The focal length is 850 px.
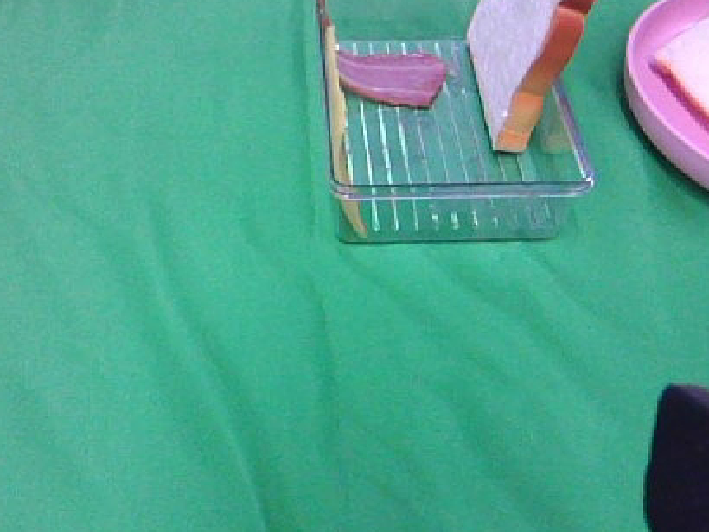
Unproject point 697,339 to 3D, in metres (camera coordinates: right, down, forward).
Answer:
(0.169, 0.036, 0.436)

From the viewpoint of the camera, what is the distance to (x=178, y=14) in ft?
1.866

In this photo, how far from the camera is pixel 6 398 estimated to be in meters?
0.387

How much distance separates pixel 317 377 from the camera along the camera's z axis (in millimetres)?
406

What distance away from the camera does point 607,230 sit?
1.563 feet

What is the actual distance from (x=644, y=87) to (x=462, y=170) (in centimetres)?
13.9

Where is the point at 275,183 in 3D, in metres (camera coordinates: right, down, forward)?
(-0.045, -0.047, 0.480)

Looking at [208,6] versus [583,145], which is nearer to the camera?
[583,145]

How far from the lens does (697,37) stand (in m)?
0.544

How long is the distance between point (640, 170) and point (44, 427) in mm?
355

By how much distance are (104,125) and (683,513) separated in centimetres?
44.4

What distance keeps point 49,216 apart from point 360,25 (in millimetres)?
240

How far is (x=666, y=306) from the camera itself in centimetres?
44.8

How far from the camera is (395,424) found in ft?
1.295

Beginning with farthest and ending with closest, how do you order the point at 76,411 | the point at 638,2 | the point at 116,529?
the point at 638,2 > the point at 76,411 > the point at 116,529

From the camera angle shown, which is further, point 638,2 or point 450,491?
point 638,2

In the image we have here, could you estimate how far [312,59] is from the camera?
550 mm

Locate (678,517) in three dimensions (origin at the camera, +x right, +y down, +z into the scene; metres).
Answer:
(0.042, 0.033, 0.118)

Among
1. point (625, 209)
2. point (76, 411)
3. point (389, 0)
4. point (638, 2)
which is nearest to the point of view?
point (76, 411)

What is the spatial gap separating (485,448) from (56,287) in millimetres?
223

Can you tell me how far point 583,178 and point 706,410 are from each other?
1.115ft

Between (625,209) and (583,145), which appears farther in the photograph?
(625,209)

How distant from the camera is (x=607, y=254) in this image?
46.6 cm
